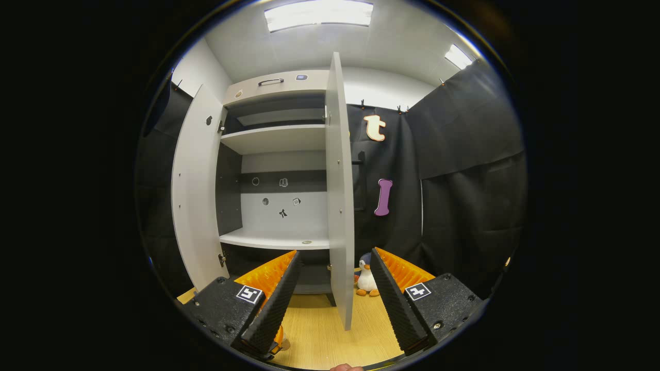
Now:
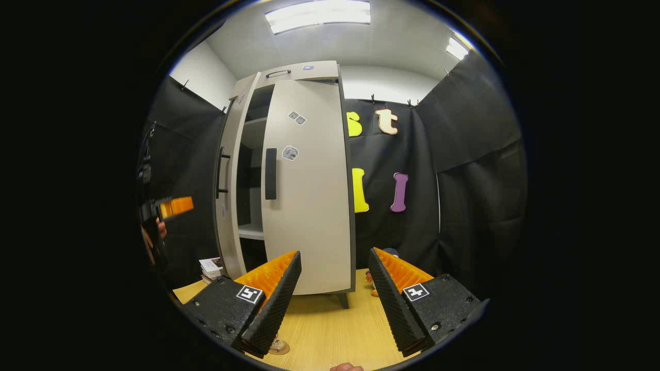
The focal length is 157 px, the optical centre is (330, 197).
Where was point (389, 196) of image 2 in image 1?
[373, 201]
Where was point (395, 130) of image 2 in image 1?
[382, 136]
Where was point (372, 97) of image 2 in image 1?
[362, 102]
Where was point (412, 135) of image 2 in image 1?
[399, 142]
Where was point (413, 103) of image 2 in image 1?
[403, 109]
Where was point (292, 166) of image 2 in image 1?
moved
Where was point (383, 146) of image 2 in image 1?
[369, 152]
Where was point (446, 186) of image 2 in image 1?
[429, 193]
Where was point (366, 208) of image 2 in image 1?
hidden
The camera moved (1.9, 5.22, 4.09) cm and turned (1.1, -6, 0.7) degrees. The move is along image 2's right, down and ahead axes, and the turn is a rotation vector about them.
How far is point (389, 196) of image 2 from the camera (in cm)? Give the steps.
Match in image 1: (373, 201)
Lens distortion: small
With the camera's turn undone = (373, 201) rotated by (-1.1, 6, -0.7) degrees = (391, 204)
Shift in y = 204 − 196 = 8 px, too small to triangulate
Estimated depth ≈ 94.1 cm
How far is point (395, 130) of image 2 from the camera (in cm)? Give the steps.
Match in image 1: (382, 136)
Lens distortion: too large to triangulate
Estimated depth ≈ 92.3 cm
